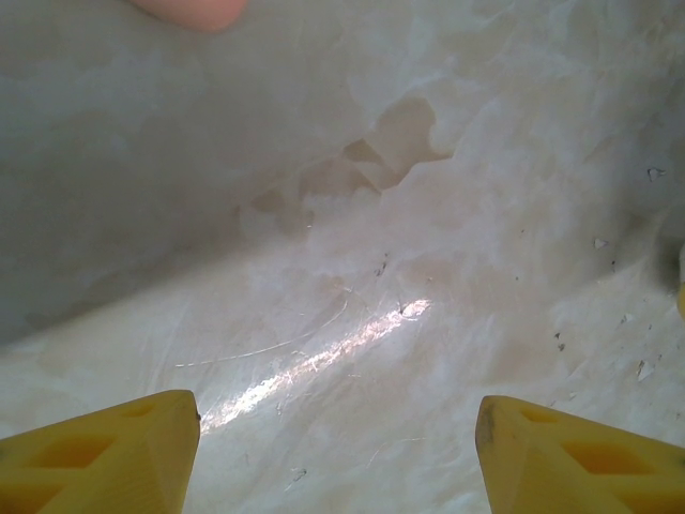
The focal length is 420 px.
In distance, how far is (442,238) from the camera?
0.550 ft

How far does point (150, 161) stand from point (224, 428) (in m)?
0.090

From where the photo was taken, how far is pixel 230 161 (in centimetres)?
12.9

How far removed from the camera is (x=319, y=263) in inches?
5.79

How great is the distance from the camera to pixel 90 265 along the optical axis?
0.386 ft

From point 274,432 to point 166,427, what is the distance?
0.259ft

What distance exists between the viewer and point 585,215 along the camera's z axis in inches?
7.95

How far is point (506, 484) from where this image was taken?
77 millimetres

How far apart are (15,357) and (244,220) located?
7.3cm

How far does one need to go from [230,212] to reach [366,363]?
0.253 ft

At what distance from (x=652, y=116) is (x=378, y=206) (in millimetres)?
165

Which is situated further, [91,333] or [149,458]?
[91,333]

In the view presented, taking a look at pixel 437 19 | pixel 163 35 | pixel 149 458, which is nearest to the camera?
pixel 149 458

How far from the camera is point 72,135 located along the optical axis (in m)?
0.111

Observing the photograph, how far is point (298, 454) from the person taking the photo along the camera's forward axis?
156 millimetres

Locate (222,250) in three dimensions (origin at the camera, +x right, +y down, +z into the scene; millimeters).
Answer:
(-36, -3, 132)

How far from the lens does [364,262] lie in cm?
15.4

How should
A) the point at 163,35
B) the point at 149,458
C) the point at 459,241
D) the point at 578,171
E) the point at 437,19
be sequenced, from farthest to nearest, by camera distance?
1. the point at 578,171
2. the point at 459,241
3. the point at 437,19
4. the point at 163,35
5. the point at 149,458

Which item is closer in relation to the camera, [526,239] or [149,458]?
[149,458]

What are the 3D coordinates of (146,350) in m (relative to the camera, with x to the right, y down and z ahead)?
(-0.058, 0.027, 0.128)

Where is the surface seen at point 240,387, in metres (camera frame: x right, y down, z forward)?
(-0.032, 0.043, 0.142)

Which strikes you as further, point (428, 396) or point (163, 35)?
point (428, 396)

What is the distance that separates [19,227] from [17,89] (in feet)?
0.114
